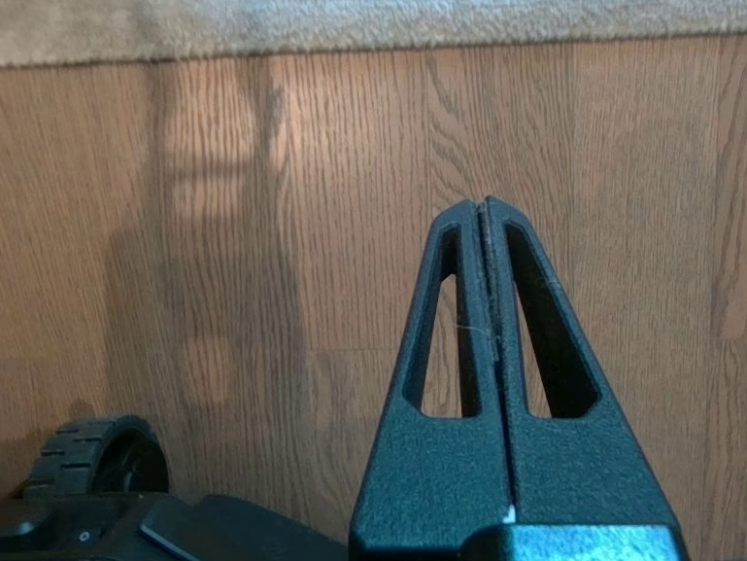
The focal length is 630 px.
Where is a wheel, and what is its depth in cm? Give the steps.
Location: (100, 458)
Opposite edges: (38, 458), (162, 452)
Size in pixels = √((162 − 38)² + (458 − 452)²) = 124 px
Real size ≈ 10.1 cm
Distance from the camera = focal length × real size ÷ size in pixels = 630 × 10.1 ÷ 124 = 51.3 cm
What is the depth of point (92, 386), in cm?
60.4
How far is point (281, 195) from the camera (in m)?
0.566
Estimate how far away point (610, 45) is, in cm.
53.0
